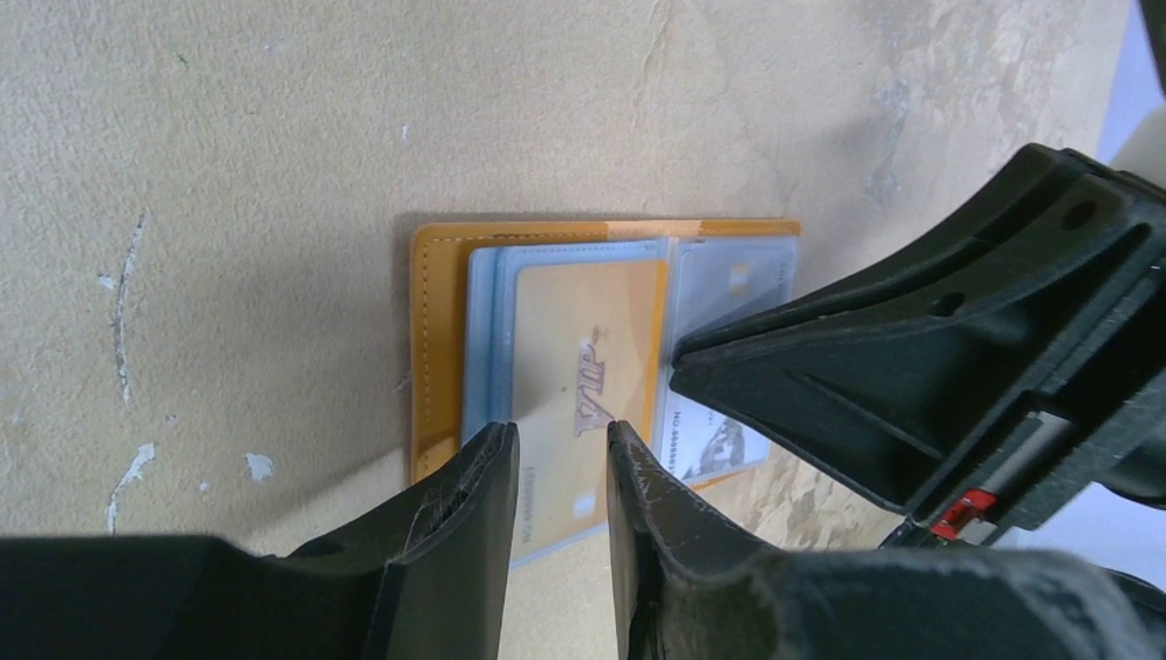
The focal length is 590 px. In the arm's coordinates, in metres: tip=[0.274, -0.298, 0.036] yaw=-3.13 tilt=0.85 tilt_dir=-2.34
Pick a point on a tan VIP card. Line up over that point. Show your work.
Tan VIP card: at (589, 310)
Going straight down, the gripper lands at: (522, 413)
Gap right in the image: about 0.022 m
Gap up in the image: about 0.026 m
Image right, in the arm's axes = (cos(yaw), sin(yaw)) = (cos(-3.13), sin(-3.13)) = (-1.000, -0.012)
Image up, in the arm's axes = (-sin(yaw), cos(yaw)) = (0.012, -1.000)
Move = gap right * image right + gap up * image up = 0.022 * (-1.000, -0.012) + 0.026 * (0.012, -1.000) = (-0.022, -0.026) m
Goal = tip + move = (0.274, -0.298) + (-0.022, -0.026) = (0.252, -0.324) m
Distance to move = sqrt((-0.022)^2 + (-0.026)^2) = 0.034 m
Already lined up (within 0.02 m)? 0.034 >= 0.02, so no
